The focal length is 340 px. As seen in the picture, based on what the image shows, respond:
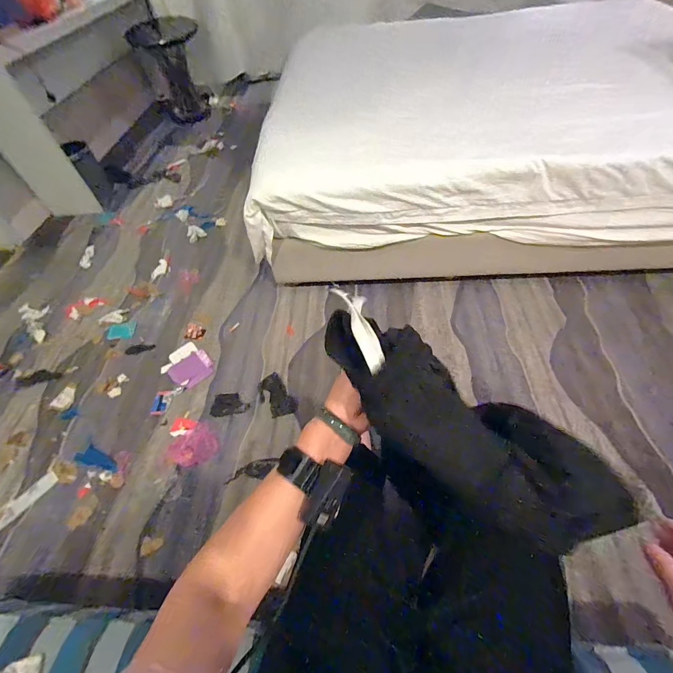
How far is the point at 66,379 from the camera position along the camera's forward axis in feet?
4.07

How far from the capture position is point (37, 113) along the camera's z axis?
1.68 m

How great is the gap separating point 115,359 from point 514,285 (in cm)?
160.6

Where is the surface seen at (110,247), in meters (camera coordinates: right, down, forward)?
(-1.126, -0.443, 1.686)

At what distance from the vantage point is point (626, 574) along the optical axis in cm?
76.8

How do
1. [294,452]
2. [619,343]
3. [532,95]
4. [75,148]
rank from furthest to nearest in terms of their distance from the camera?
[75,148]
[619,343]
[532,95]
[294,452]

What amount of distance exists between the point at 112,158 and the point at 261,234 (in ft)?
5.43

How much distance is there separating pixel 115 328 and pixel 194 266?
44.2 cm

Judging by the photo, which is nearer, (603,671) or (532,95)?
(603,671)

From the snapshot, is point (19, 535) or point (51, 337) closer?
point (19, 535)

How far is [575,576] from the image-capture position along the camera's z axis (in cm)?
82.9

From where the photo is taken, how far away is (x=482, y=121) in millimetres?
1159

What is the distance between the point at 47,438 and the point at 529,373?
1605mm

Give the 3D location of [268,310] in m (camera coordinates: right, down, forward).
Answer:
(-0.277, -0.107, 1.383)

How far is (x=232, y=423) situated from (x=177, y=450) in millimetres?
181

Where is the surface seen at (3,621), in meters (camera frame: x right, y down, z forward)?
(-0.536, 0.458, 0.546)

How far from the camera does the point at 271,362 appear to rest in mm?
1216

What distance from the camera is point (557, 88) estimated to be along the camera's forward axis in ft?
3.72

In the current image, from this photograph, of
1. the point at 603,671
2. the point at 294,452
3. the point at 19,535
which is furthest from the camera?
the point at 19,535

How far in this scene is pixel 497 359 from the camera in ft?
4.00

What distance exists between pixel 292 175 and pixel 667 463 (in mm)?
1361

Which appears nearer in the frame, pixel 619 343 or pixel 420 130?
pixel 420 130

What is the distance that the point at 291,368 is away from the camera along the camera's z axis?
1.20 metres
